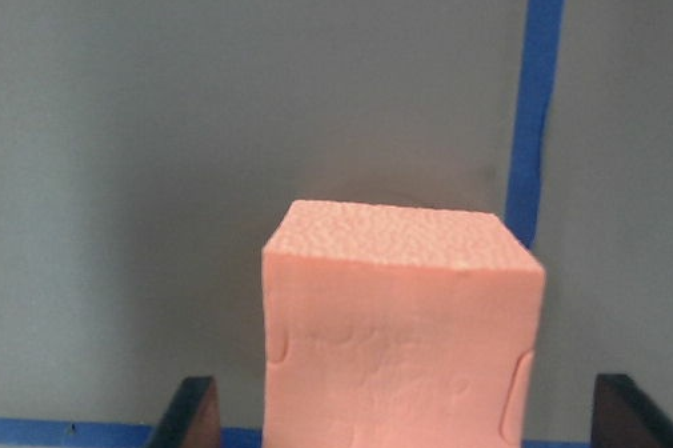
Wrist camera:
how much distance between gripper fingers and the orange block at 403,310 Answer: 4 centimeters
